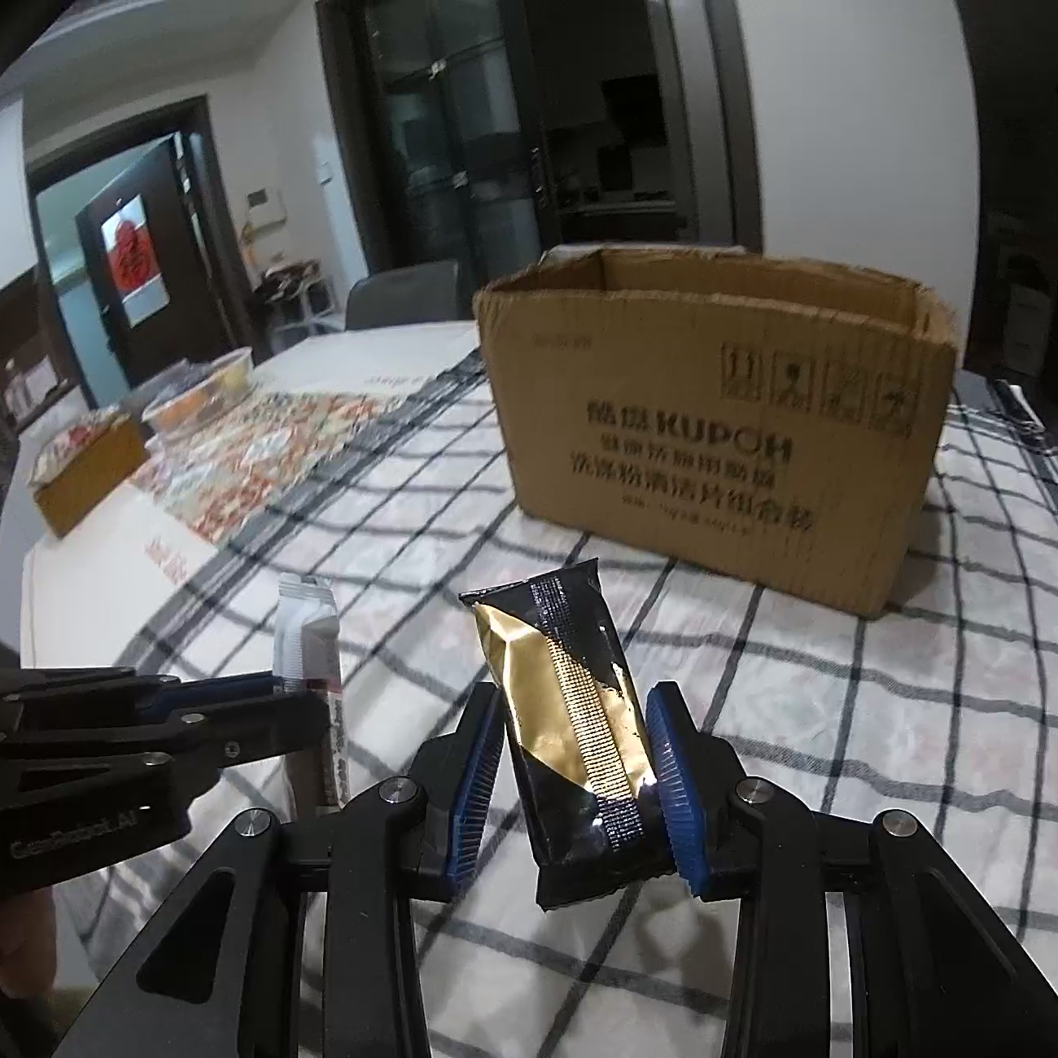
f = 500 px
Q: If only a small patch of counter is free, is the black-and-gold bar the worse one to put there rather than the cardboard box near (714, 424)?
A) yes
B) no
A: B
Q: Which would be less likely to stick out past the edges of a small coaster if placed on it, the black-and-gold bar or the cardboard box near (714, 424)?
A) the black-and-gold bar
B) the cardboard box
A: A
Q: If you were moving the cardboard box near (714, 424) instead, would you move it left or right, as the camera sees it, to put it dead centre?
A) right
B) left
A: B
